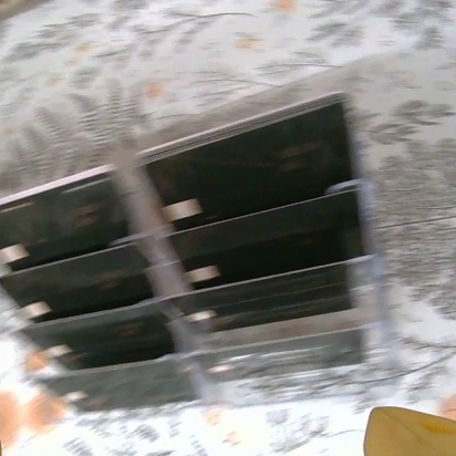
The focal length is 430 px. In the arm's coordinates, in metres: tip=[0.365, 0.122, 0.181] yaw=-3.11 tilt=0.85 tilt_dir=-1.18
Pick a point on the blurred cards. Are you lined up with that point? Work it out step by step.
Blurred cards: at (245, 176)
Going straight down, the gripper lands at: (291, 421)
Error right in the picture ≈ 0.005 m (measured in the arm's xy plane; from this camera angle, the point appears left of the landing spot)
Error up in the picture ≈ 0.098 m
Picture right, in the arm's axes = (cos(yaw), sin(yaw)) = (cos(-3.11), sin(-3.11)) = (-1.000, -0.032)
Picture up, in the arm's axes = (-sin(yaw), cos(yaw)) = (0.032, -1.000)
Move = error right × picture right + error up × picture up = 0.005 × (-1.000, -0.032) + 0.098 × (0.032, -1.000) = (-0.002, -0.098) m
New position = tip + move = (0.365, 0.122) + (-0.002, -0.098) = (0.363, 0.024) m
Distance to move = √((-0.002)² + (-0.098)²) = 0.098 m
Lined up (within 0.02 m)? 0.098 ≥ 0.02, so no
